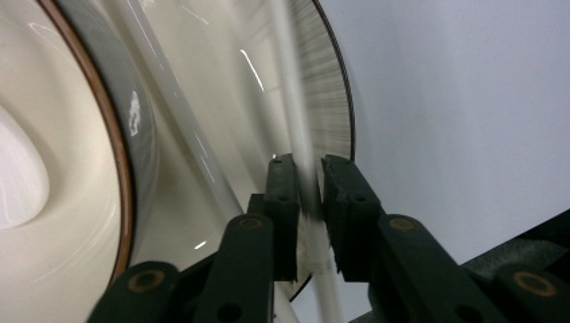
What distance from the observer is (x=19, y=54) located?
8.9 cm

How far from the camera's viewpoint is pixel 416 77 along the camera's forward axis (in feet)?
0.445

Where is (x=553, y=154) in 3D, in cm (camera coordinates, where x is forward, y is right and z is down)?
(16.2, 15.0, -0.4)

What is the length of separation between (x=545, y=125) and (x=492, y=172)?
36mm

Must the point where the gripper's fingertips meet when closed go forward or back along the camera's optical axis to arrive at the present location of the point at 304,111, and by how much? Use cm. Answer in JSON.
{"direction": "back", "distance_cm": 2.2}

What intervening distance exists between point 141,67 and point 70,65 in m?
0.023

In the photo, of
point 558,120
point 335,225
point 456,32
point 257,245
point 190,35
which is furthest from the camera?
point 558,120

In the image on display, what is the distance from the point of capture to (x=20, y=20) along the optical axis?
8.5 cm

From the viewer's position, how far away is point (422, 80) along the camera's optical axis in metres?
0.136

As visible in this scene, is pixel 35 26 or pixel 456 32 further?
pixel 456 32

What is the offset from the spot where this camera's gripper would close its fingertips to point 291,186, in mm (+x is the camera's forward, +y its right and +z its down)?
(-32, -7, 0)

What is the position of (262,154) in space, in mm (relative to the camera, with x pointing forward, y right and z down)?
(120, -9, -3)

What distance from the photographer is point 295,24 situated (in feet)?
0.283

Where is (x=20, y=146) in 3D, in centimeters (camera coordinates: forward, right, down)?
(9.1, -8.3, -0.5)

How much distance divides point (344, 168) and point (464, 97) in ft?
0.309

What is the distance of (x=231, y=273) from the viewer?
0.054 metres

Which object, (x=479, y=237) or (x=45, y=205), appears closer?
(x=45, y=205)

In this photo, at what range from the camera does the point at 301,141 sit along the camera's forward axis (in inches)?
3.64

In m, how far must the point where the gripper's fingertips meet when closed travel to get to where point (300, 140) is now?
0.024

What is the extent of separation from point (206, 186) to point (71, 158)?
4.9cm

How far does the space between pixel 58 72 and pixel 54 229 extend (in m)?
0.057

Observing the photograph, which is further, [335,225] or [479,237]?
[479,237]

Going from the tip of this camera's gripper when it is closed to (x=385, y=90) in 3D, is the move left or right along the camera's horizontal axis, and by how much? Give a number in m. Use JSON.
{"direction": "right", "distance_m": 0.038}

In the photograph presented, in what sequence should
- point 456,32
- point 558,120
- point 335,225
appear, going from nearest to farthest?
point 335,225 < point 456,32 < point 558,120

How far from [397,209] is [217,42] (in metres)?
0.119

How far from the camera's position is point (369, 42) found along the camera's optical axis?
12.7cm

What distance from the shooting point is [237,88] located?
0.098 metres
